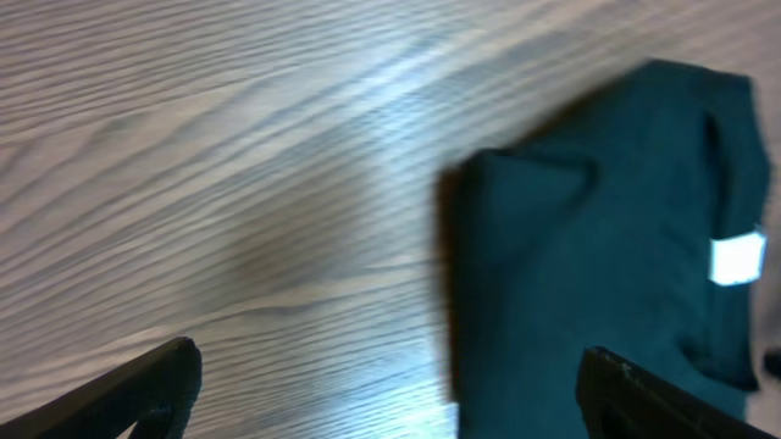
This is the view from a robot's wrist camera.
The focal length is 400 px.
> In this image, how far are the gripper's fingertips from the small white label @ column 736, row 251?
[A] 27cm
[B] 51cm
[A]
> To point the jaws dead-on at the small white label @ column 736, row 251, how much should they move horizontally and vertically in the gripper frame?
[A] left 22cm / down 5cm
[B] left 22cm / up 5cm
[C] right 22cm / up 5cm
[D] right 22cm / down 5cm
[D]
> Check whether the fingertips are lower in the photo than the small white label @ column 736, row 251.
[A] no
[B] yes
[B]
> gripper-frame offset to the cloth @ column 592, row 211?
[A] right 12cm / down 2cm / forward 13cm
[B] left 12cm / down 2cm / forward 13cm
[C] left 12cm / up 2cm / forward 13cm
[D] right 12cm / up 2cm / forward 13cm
[A]
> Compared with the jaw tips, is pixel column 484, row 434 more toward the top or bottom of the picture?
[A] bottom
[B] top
[A]
